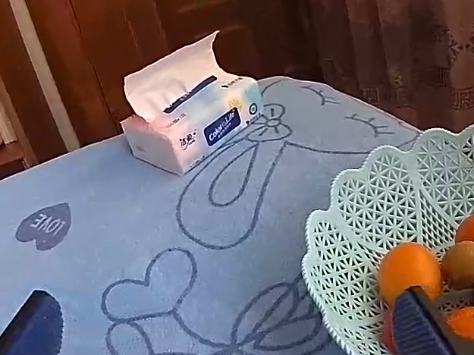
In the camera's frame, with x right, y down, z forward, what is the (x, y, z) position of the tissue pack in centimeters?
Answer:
[-3.6, -6.0, 46.6]
